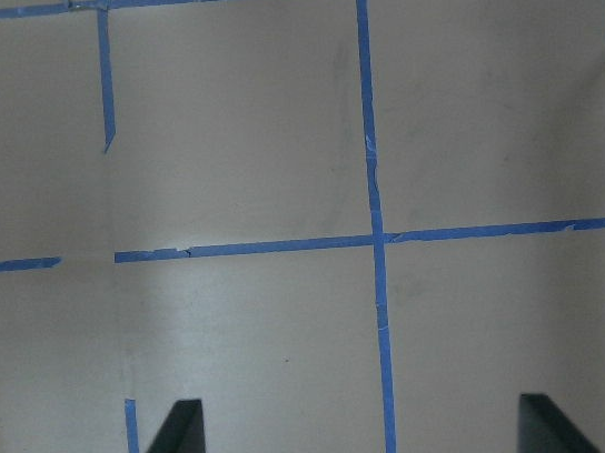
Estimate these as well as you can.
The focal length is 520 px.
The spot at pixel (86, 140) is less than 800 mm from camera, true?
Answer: Yes.
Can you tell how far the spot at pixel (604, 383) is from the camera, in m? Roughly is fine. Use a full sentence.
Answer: The distance between the lens and the spot at pixel (604, 383) is 0.48 m.
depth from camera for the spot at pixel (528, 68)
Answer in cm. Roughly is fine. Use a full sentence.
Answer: The range from the camera to the spot at pixel (528, 68) is 47 cm.
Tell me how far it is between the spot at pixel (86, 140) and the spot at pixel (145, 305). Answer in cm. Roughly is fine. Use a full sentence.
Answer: Going straight from the spot at pixel (86, 140) to the spot at pixel (145, 305) covers 17 cm.
